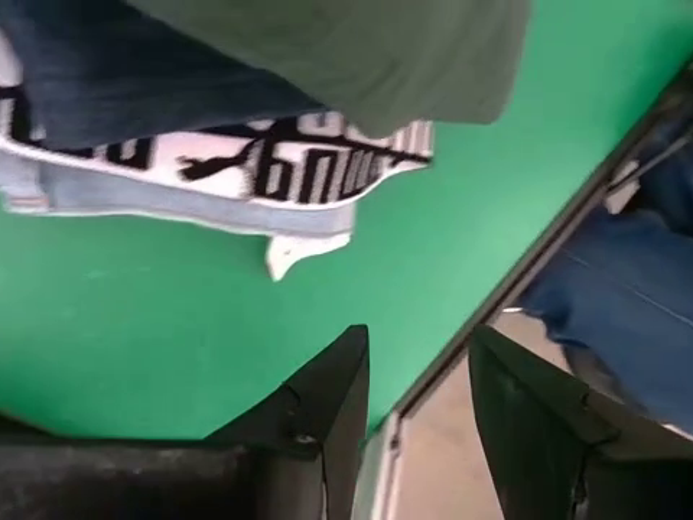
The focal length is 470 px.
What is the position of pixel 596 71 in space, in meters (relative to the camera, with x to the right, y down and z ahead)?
(0.154, -0.116, 0.281)

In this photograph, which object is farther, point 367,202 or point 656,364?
point 656,364

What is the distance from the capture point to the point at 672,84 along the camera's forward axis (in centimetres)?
30.1

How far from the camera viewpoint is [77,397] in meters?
0.249

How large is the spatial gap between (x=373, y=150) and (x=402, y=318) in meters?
0.128

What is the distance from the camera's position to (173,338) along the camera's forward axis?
0.837ft

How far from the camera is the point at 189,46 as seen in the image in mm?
134

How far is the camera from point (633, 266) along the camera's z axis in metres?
0.543

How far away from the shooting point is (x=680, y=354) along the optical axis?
0.544 metres

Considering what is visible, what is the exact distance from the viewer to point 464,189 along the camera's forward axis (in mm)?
280

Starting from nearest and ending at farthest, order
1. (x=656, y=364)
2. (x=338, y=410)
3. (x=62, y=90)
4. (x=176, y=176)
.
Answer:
(x=338, y=410) → (x=62, y=90) → (x=176, y=176) → (x=656, y=364)

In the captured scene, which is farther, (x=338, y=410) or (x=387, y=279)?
(x=387, y=279)

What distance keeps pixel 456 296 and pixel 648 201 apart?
498mm

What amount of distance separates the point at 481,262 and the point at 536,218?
0.047 metres

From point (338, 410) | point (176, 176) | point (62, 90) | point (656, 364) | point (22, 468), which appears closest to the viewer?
point (22, 468)

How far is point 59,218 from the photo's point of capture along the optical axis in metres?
0.219

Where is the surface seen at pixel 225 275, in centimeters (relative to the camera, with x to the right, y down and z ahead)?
(-6.4, 0.8, 25.2)

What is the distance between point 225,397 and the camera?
27.7 centimetres

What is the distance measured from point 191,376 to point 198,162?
5.56 inches

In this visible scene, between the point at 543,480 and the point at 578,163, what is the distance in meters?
0.281

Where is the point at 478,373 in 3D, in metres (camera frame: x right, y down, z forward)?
(0.027, 0.023, 0.094)

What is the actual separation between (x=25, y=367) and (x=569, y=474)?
0.260 meters

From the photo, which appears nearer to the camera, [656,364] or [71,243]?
[71,243]
